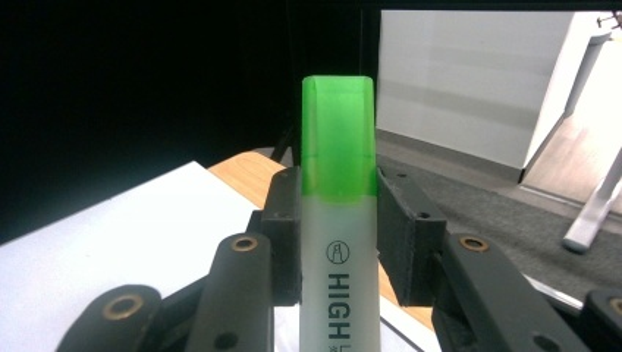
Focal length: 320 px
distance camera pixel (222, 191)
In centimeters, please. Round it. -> It's 42 cm away.
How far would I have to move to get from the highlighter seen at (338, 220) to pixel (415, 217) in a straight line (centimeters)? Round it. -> 3 cm or so.
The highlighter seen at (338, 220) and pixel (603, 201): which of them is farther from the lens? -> Pixel (603, 201) is the more distant one.
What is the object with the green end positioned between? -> The black gripper fingers
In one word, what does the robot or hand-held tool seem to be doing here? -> Gripping
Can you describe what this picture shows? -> A black gripper holds a highlighter with a green end and a pale body, with a white surface, a wooden edge and a grey carpeted floor behind it.
